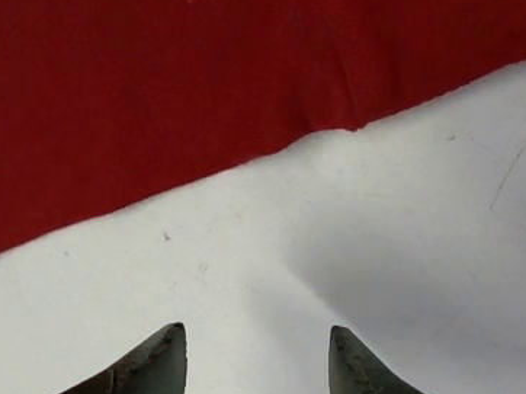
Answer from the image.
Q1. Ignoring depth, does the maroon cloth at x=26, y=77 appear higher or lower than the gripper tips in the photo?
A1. higher

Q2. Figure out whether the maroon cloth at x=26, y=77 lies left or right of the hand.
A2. left

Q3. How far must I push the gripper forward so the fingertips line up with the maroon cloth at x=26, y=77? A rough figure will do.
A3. 0.07 meters

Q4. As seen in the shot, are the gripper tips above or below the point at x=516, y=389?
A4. above

